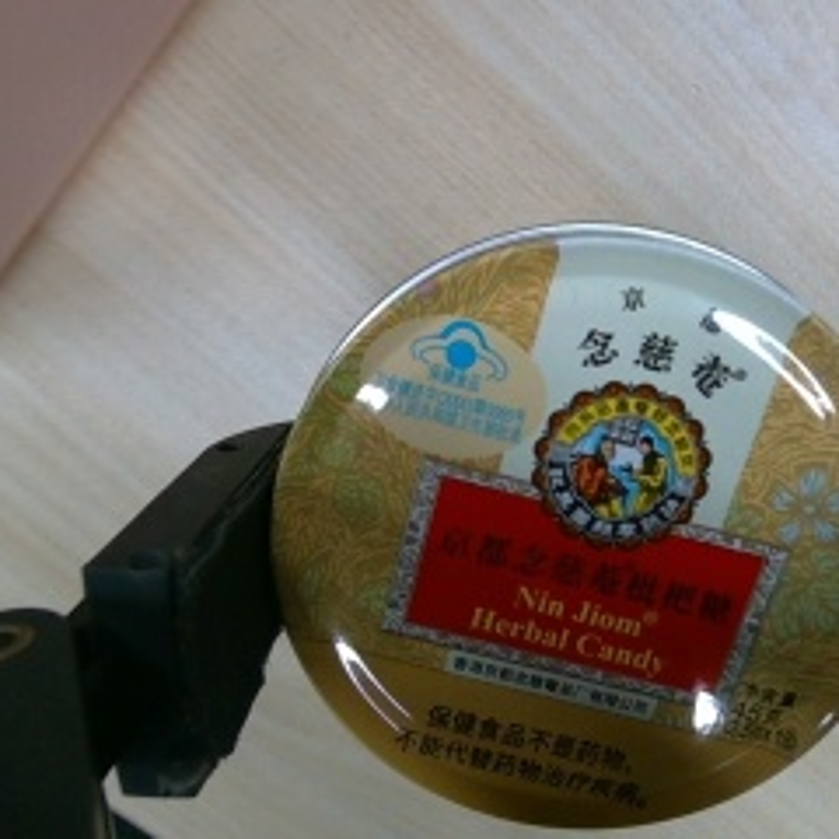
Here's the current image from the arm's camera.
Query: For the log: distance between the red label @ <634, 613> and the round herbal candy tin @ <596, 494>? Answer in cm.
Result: 1.2 centimeters
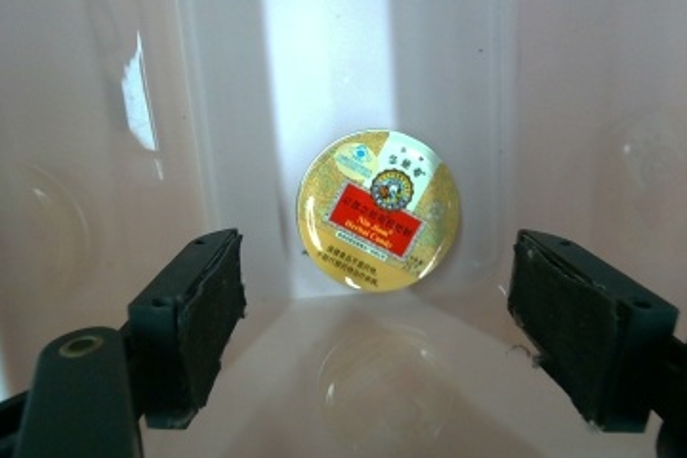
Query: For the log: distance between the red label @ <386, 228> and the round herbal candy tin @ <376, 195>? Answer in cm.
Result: 1.4 centimeters
